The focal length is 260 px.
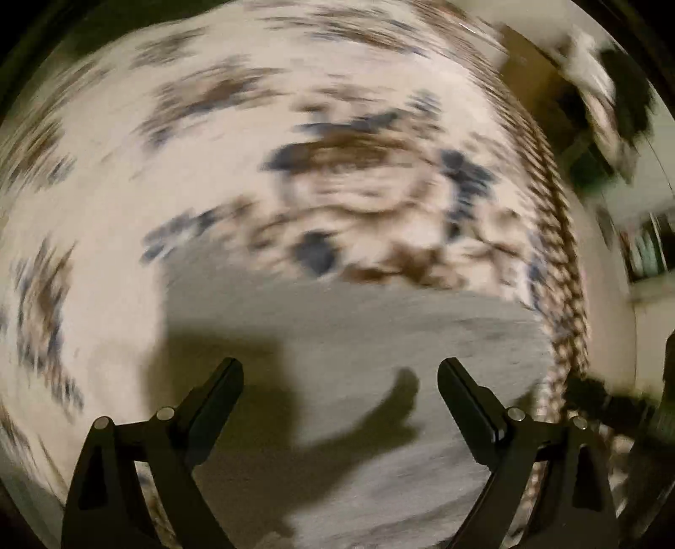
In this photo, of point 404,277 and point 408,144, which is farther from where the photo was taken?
point 408,144

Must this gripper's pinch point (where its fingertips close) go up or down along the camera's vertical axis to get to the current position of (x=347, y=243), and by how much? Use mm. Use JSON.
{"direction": "up", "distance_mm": 76}

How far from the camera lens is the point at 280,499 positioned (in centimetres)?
18.0

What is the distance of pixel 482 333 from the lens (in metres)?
0.245

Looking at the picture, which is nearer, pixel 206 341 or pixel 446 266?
pixel 206 341

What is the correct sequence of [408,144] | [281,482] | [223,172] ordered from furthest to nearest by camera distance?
[408,144]
[223,172]
[281,482]

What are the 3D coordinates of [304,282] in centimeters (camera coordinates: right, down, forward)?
(-3.2, -0.4, 22.9)

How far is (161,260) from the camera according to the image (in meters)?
0.209

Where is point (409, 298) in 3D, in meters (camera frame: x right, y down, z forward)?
(0.066, 0.011, 0.242)

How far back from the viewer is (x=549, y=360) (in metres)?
0.259

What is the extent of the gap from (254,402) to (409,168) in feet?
0.984

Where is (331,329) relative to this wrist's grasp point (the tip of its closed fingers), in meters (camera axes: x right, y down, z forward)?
(-0.007, 0.003, 0.093)

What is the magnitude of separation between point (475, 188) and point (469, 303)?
0.516ft

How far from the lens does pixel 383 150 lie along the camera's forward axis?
281 mm

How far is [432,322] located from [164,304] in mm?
260

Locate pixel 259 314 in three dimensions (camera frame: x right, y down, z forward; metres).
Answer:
(-0.070, 0.025, 0.216)

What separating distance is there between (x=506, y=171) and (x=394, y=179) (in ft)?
0.678

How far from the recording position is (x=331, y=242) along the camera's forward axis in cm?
24.2

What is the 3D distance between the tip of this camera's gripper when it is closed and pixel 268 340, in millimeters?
103

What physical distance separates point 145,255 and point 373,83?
1.297 feet

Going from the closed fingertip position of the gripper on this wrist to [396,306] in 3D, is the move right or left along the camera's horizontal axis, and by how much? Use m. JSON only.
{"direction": "right", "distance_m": 0.054}

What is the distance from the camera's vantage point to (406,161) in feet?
0.924

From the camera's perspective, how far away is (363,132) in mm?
282

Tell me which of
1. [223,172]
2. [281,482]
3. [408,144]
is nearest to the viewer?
[281,482]

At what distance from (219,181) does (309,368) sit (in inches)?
8.28

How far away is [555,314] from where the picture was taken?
279mm

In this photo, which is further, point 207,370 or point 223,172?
point 223,172
